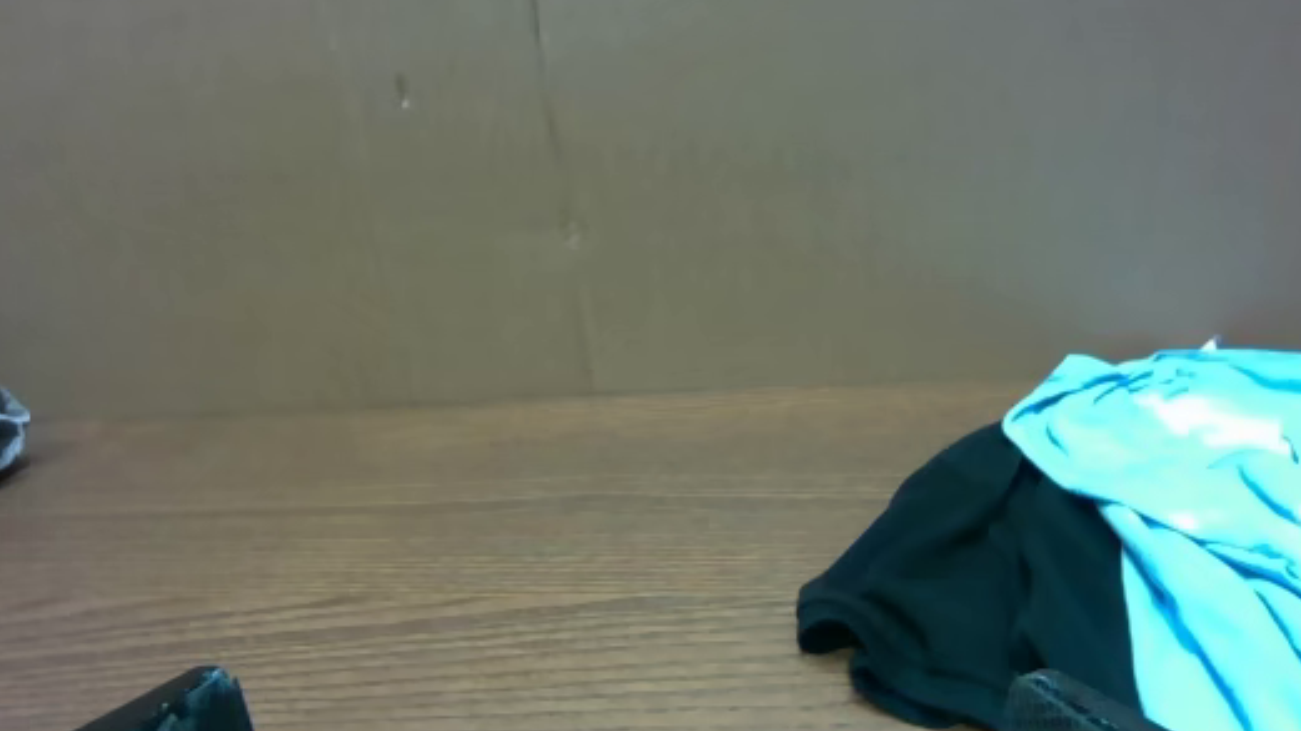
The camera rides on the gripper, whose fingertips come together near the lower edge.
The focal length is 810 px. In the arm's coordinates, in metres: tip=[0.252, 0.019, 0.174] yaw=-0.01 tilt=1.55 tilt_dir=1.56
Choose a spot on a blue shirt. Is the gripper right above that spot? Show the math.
Blue shirt: pixel (1254, 545)
Where the gripper would land: below the picture
Gap right in the picture: about 0.254 m
Gap up in the picture: about 0.215 m
Picture right, in the arm's axes = (cos(yaw), sin(yaw)) = (cos(-0.01), sin(-0.01)) = (1.000, -0.010)
Picture up, in the arm's axes = (-sin(yaw), cos(yaw)) = (0.010, 1.000)
Move = gap right * picture right + gap up * picture up = 0.254 * (1.000, -0.010) + 0.215 * (0.010, 1.000) = (0.256, 0.212) m
Target = tip + move = (0.252, 0.019) + (0.256, 0.212) = (0.508, 0.231) m
Distance to move = sqrt(0.256^2 + 0.212^2) = 0.332 m
Lined up (within 0.02 m)? 0.332 >= 0.02, so no
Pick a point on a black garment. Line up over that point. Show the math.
Black garment: pixel (992, 592)
Where the gripper would land: below the picture
Gap right in the picture: about 0.147 m
Gap up in the picture: about 0.219 m
Picture right, in the arm's axes = (cos(yaw), sin(yaw)) = (cos(-0.01), sin(-0.01)) = (1.000, -0.010)
Picture up, in the arm's axes = (-sin(yaw), cos(yaw)) = (0.010, 1.000)
Move = gap right * picture right + gap up * picture up = 0.147 * (1.000, -0.010) + 0.219 * (0.010, 1.000) = (0.149, 0.218) m
Target = tip + move = (0.252, 0.019) + (0.149, 0.218) = (0.401, 0.237) m
Distance to move = sqrt(0.149^2 + 0.218^2) = 0.264 m
Lined up before moving (within 0.02 m)? 0.264 >= 0.02, so no
